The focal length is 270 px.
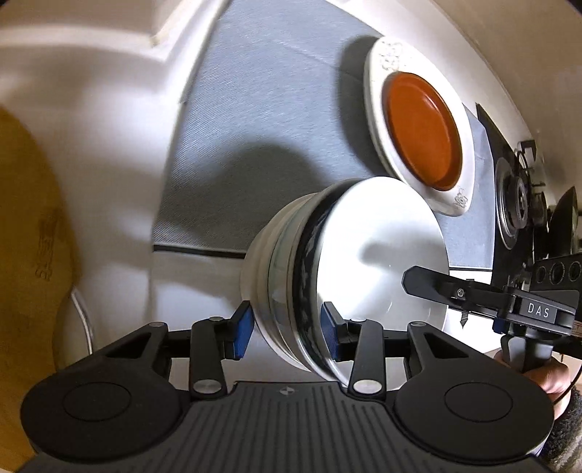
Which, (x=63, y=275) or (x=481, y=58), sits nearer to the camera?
(x=63, y=275)

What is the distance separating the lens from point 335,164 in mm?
230

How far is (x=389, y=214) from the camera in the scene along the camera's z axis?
16.7 centimetres

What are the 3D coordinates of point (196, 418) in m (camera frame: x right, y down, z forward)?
(-0.020, 0.038, 0.048)

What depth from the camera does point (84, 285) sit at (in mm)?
146

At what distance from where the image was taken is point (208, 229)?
0.183m

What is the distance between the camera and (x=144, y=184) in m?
0.165

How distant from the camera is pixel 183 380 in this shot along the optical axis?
0.172 m

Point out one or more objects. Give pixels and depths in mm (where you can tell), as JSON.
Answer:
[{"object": "cutting board", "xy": [26, 226]}, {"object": "grey mat", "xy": [262, 120], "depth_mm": 199}, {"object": "stove burner", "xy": [513, 207], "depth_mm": 415}]

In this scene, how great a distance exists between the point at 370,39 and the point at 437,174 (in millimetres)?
189

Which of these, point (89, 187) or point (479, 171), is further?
point (479, 171)

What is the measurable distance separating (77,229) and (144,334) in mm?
116

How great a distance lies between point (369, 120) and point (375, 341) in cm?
21.4

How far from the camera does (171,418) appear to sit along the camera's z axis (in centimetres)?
4.7

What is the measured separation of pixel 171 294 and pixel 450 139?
1.234ft

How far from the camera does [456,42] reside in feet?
1.141

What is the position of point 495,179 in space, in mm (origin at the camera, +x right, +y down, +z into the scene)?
(417, -129, 420)

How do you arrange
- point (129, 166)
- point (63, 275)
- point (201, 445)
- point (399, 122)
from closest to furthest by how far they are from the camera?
point (201, 445)
point (63, 275)
point (129, 166)
point (399, 122)
